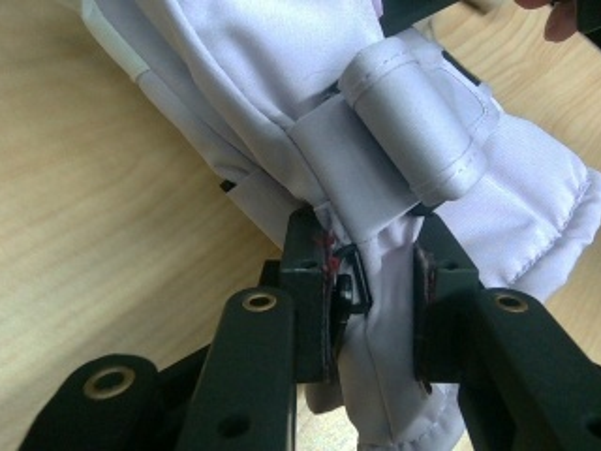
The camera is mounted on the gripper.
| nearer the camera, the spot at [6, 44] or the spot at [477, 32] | the spot at [6, 44] |
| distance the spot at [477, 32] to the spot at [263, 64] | 11 in |
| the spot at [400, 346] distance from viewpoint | 3 in |
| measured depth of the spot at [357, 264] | 3 in |
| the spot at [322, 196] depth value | 3 in |
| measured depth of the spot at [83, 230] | 6 in |
